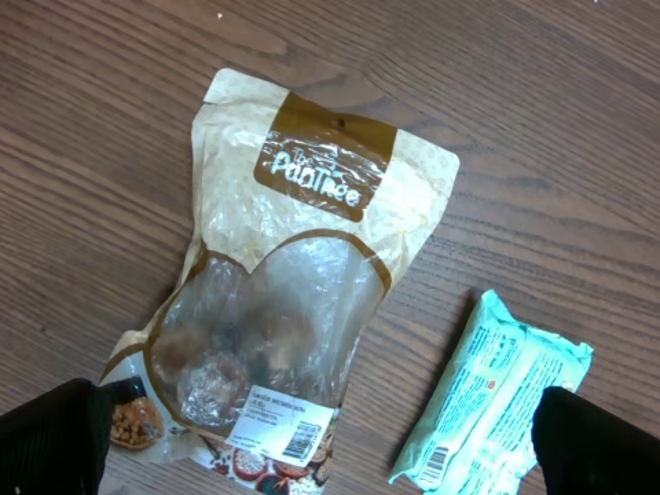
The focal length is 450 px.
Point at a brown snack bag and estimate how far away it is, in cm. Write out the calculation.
Position in the image: (323, 186)
Edges: (211, 467), (338, 112)
Apparent size = sqrt((338 - 211)^2 + (467 - 112)^2) = 377 px
Actual size ≈ 21.0 cm
Depth = focal length * actual size / apparent size = 450 * 21.0 / 377 = 25.1 cm
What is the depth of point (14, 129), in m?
0.259
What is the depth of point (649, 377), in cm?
29.1
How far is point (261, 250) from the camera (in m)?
0.242
